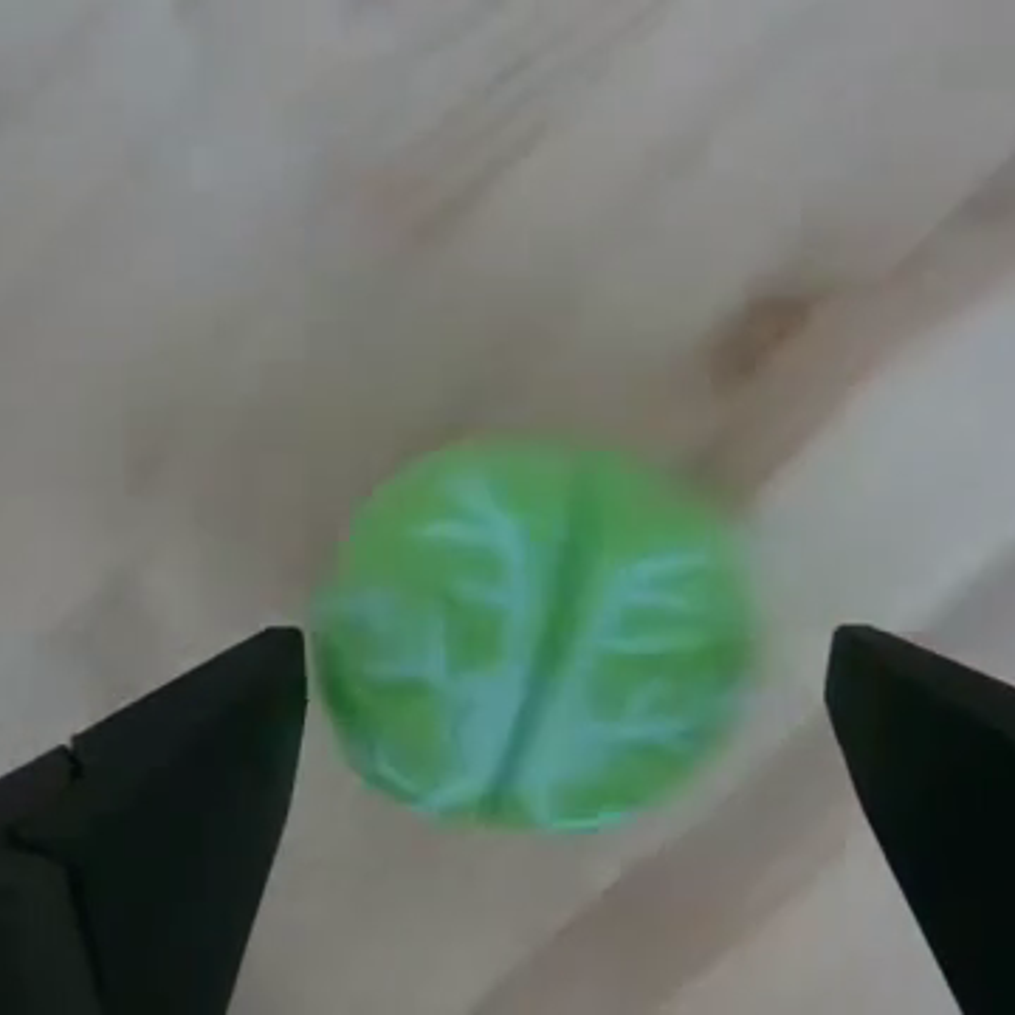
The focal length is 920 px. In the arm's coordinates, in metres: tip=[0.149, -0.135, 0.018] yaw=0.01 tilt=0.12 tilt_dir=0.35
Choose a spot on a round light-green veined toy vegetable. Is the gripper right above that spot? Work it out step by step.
Round light-green veined toy vegetable: pixel (531, 604)
Where the gripper would land: (575, 675)
Error right in the picture ~ -0.007 m
Error up in the picture ~ 0.013 m
Picture right, in the arm's axes = (cos(yaw), sin(yaw)) = (cos(0.01), sin(0.01)) = (1.000, 0.010)
Picture up, in the arm's axes = (-sin(yaw), cos(yaw)) = (-0.010, 1.000)
Move = error right * picture right + error up * picture up = -0.007 * (1.000, 0.010) + 0.013 * (-0.010, 1.000) = (-0.007, 0.013) m
New position = tip + move = (0.149, -0.135) + (-0.007, 0.013) = (0.142, -0.122) m
Length of the move = sqrt((-0.007)**2 + 0.013**2) = 0.015 m
Lined up (within 0.02 m)? 0.015 < 0.02, so yes
